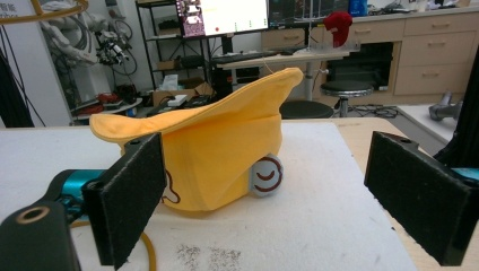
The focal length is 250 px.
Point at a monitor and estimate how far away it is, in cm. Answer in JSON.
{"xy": [210, 18], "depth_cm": 167.9}
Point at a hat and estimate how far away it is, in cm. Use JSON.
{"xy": [338, 22], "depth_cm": 142.3}
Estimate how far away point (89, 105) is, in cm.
269.1
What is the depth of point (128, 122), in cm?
25.4
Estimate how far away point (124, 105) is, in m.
2.873
